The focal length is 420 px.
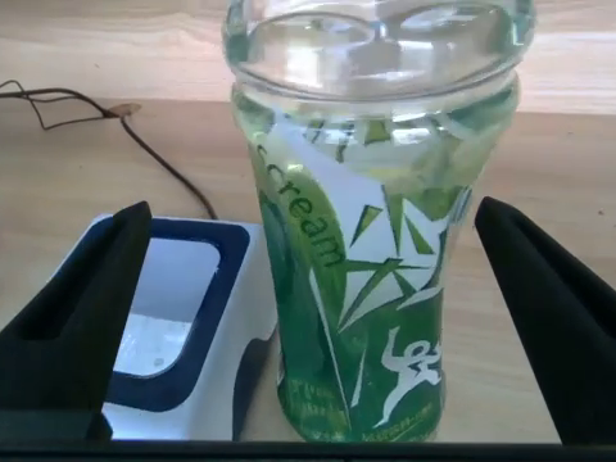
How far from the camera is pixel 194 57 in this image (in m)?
0.475

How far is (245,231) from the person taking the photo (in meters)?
0.193

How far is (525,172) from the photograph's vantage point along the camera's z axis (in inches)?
13.17

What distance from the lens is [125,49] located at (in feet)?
1.624

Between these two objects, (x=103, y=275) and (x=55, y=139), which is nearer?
(x=103, y=275)

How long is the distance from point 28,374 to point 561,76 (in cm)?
44.1

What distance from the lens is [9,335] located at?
0.072 metres

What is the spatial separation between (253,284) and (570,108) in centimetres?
37.1

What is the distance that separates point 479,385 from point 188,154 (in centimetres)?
33.2

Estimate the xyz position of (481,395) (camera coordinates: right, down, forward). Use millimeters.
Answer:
(81, 77, 199)

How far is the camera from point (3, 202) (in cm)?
36.8

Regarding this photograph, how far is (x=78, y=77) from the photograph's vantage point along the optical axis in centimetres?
55.5

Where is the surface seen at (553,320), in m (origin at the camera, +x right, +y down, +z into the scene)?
(0.051, 0.018, 0.089)

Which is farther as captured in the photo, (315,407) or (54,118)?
(54,118)

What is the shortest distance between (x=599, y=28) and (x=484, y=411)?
32.5 cm

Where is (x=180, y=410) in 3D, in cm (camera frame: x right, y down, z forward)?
(-4.3, 6.0, 13.7)

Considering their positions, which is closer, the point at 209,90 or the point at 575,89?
the point at 575,89

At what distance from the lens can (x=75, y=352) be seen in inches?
2.87

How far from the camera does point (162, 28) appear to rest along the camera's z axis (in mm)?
454

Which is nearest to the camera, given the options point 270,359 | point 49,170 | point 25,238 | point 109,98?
point 270,359

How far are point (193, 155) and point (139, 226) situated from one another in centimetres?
32.4

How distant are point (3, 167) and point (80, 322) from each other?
0.456 m

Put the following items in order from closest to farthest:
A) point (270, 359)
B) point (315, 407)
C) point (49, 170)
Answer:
point (315, 407) < point (270, 359) < point (49, 170)
